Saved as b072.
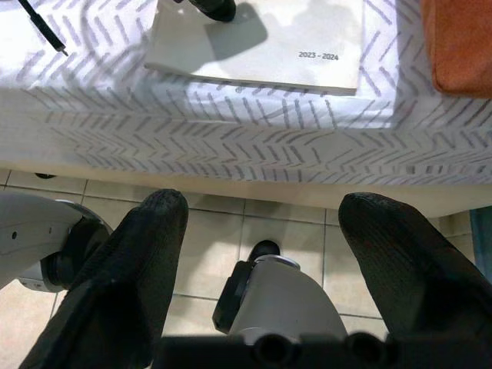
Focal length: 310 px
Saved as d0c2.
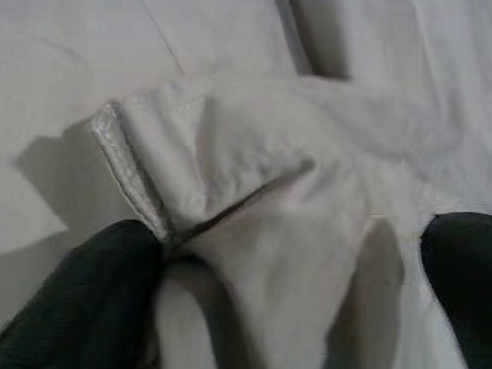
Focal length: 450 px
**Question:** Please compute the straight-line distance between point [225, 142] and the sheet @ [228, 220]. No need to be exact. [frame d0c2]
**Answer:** 2 centimetres

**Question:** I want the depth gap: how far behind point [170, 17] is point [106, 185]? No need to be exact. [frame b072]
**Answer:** 44 centimetres

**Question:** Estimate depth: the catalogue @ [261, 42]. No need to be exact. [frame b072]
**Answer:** 28 centimetres

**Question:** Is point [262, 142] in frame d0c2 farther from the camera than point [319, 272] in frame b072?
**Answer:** no

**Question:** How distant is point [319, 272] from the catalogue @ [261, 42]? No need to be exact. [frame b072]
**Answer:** 53 centimetres

